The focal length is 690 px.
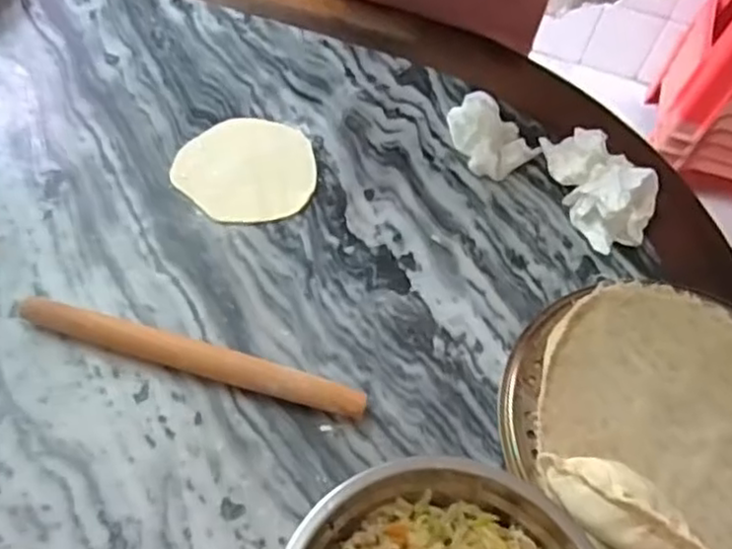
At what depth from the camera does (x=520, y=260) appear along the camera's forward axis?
633mm

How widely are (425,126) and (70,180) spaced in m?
0.35

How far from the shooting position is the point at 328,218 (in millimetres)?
635

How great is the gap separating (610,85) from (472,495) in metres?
1.83

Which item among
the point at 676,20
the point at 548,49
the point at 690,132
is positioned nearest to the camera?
the point at 690,132

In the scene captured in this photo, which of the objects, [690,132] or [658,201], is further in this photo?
[690,132]

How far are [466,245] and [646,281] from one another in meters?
0.16

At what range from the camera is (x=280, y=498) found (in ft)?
1.62

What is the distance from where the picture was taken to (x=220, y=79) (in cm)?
71.7

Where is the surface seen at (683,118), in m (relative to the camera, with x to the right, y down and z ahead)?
(0.723, -0.354, 1.648)

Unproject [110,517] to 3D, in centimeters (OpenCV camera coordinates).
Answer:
(-18.1, 17.3, 47.2)

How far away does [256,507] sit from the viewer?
1.599 feet

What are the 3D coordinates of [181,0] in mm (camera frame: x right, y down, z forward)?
(-208, -306, 777)

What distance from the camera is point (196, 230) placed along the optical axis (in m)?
0.61

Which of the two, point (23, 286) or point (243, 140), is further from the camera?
point (243, 140)

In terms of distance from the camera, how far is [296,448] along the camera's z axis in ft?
1.68

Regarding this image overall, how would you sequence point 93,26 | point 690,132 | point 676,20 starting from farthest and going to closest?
point 676,20, point 690,132, point 93,26

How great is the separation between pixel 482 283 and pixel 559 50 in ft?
5.33

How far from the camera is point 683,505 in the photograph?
52.1cm

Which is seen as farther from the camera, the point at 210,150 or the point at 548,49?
the point at 548,49

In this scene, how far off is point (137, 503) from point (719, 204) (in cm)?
170.7

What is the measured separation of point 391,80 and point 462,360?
324 mm

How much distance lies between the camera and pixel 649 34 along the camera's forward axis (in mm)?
1924
